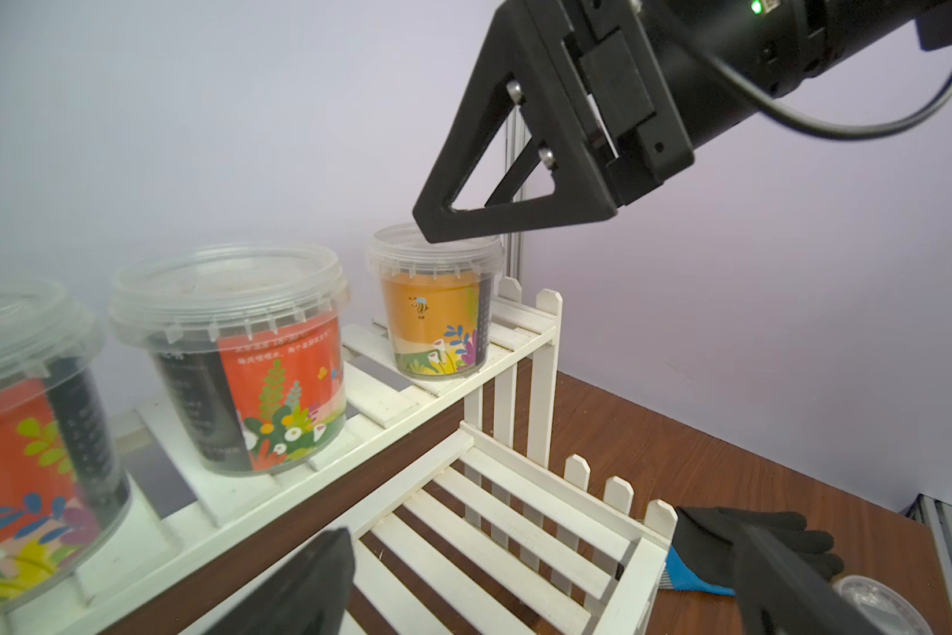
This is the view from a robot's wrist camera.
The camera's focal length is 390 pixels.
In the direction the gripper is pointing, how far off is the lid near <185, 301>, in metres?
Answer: 0.043
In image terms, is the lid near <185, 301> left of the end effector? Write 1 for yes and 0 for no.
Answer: 1
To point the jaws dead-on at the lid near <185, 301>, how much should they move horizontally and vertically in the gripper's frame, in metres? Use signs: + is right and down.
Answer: (-0.103, -0.040)
